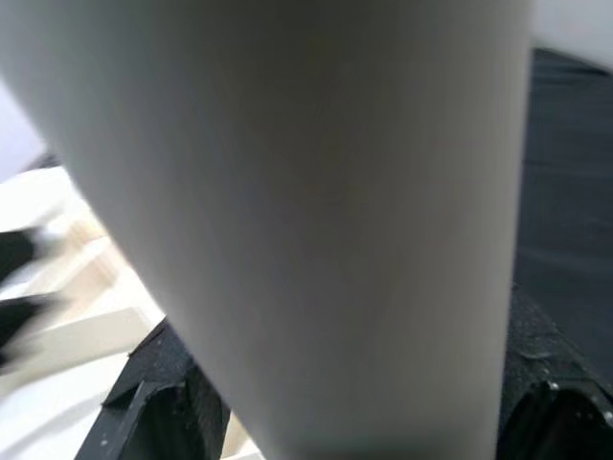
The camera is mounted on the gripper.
Figure out whether the point at (54, 444) or the leg at pixel (316, 212) is nearer the camera.
Answer:
leg at pixel (316, 212)
Looking at this photo, what's the depth of the point at (414, 240), in m? Just the number.
Answer:
0.045
What distance is the point at (548, 381) from the camera at, in m? Just the number.
Answer:
0.058
What's the depth to the point at (210, 417), in m? Just the number.
Answer:
0.068
Distance of the point at (414, 240) relative to the leg at pixel (316, 212), in m? Just the number.
Answer:
0.012
please estimate depth for the point at (195, 394)
(Unit: m) Just the number.
Answer:
0.064
Let me know the depth of the point at (130, 397). (Unit: m) Just the number.
Answer:
0.061
